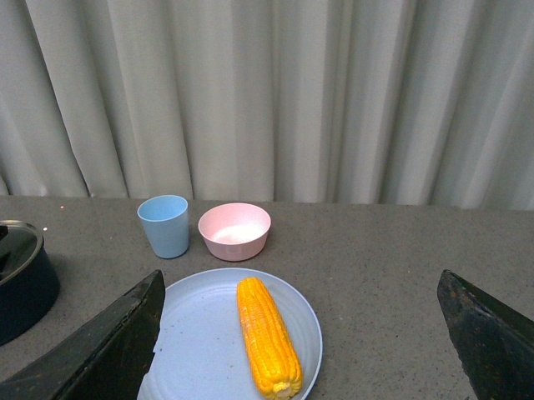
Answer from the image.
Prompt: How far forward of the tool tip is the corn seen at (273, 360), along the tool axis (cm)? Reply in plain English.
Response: Measured along the approach axis, the fingertips are short of the corn seen at (273, 360) by 13.1cm.

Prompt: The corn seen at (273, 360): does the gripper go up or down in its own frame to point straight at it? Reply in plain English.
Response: For pointing at the corn seen at (273, 360), the required vertical shift in the end effector's frame is down.

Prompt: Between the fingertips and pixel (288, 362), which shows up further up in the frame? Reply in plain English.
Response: The fingertips are further up in the frame.

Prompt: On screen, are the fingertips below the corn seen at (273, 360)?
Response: No.

